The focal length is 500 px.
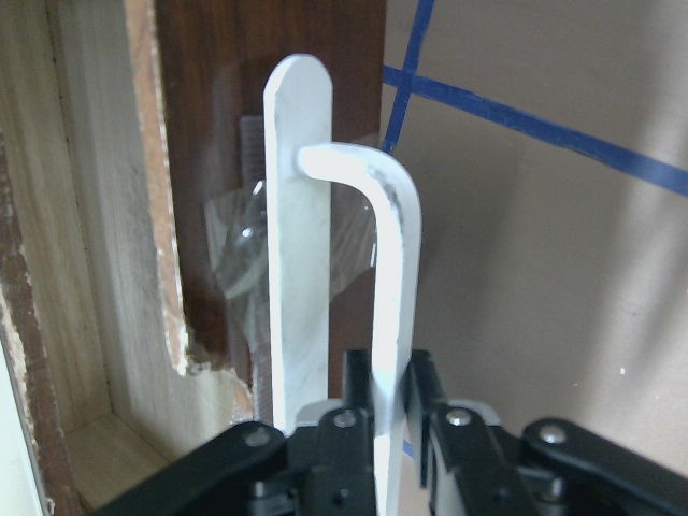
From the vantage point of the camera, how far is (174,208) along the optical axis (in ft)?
0.375

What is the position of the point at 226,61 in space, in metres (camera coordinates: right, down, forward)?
(-0.029, -0.044, 0.113)

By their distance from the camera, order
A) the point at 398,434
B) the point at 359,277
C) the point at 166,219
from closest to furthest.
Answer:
the point at 166,219, the point at 398,434, the point at 359,277

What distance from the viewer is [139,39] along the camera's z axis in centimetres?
10.1

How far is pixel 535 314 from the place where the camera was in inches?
10.63

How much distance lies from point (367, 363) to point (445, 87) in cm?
18.1

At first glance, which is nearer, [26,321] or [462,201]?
[26,321]

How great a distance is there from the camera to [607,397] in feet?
0.841

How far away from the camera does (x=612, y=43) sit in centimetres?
21.5

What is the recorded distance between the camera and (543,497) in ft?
0.333

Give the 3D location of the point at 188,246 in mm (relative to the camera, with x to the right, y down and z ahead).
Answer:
(-39, -2, 120)

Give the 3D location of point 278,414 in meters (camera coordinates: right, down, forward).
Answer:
(-0.022, 0.048, 0.153)

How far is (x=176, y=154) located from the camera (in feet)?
0.364

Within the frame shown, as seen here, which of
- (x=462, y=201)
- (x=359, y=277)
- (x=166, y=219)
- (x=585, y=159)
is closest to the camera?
(x=166, y=219)

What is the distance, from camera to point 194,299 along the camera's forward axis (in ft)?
0.409

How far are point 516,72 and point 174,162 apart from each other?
0.191 m

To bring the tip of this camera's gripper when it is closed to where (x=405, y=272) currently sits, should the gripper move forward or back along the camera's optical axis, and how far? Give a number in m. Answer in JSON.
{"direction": "back", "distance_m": 0.037}

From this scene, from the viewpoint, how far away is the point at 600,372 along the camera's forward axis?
256 mm

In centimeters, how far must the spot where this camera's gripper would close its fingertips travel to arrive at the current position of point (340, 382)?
2.3

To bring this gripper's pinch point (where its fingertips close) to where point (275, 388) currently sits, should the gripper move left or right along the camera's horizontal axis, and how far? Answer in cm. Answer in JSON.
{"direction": "left", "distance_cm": 3.4}

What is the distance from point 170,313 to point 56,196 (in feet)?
1.145

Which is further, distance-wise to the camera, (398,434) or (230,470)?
(398,434)

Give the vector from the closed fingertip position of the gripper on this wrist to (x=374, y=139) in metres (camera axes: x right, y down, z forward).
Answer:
(-0.004, -0.077, 0.005)

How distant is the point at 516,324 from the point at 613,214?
0.261 ft

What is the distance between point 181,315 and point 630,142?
0.201 metres

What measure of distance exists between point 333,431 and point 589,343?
0.194m

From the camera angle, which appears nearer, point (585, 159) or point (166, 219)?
point (166, 219)
